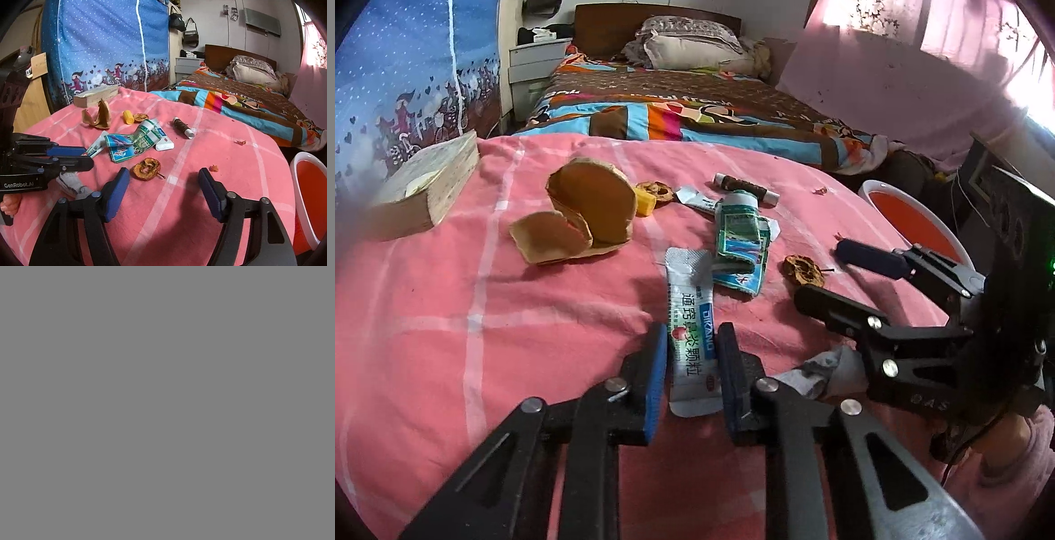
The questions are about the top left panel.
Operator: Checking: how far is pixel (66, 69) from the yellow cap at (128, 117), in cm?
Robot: 69cm.
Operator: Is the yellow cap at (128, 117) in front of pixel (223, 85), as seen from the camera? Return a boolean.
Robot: True
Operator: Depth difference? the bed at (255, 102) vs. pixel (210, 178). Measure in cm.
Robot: 55cm.
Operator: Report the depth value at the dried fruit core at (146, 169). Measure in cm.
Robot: 13cm.
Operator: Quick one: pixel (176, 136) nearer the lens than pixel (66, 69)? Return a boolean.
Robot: True
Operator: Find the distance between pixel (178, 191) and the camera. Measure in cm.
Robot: 10cm.
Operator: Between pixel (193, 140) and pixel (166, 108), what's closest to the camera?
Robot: Pixel (193, 140).
